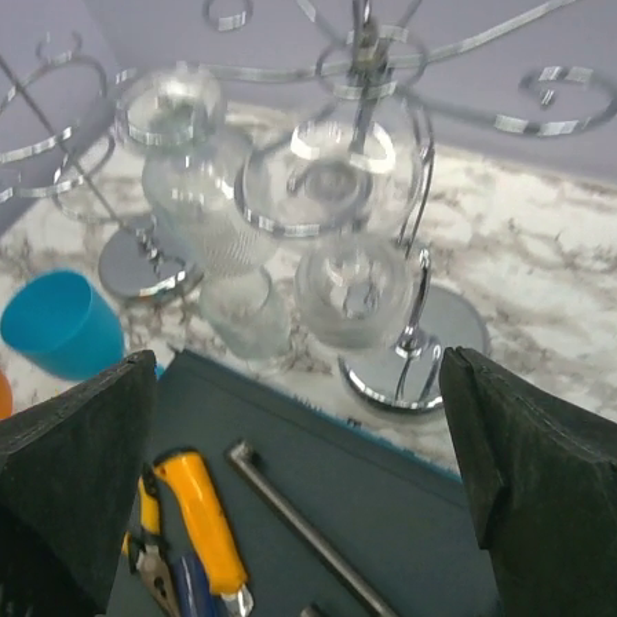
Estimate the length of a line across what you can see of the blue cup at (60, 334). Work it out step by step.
Real span ≈ 7.2 cm
Endpoints: (33, 362), (100, 295)
Span in the image = √((100 - 33)² + (362 - 295)²) = 95 px
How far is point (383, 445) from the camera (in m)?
0.444
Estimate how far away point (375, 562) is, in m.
0.395
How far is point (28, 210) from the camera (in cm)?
84.2
